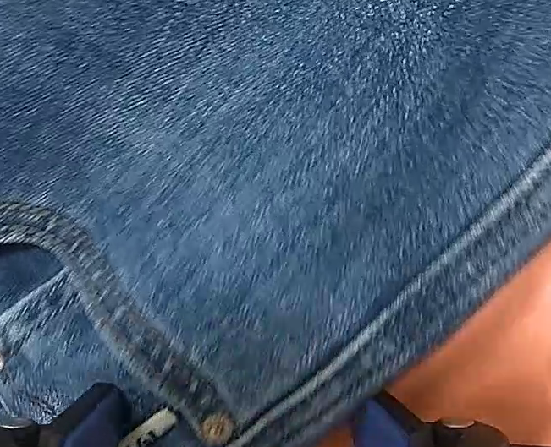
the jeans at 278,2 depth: 0.130 m
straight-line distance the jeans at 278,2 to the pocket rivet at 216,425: 0.092 m
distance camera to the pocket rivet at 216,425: 0.131 m
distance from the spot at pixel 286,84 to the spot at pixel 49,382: 0.083 m
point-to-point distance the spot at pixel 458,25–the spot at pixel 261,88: 0.044 m
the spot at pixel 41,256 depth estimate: 0.141 m
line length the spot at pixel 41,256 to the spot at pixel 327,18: 0.084 m
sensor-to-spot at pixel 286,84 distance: 0.130 m
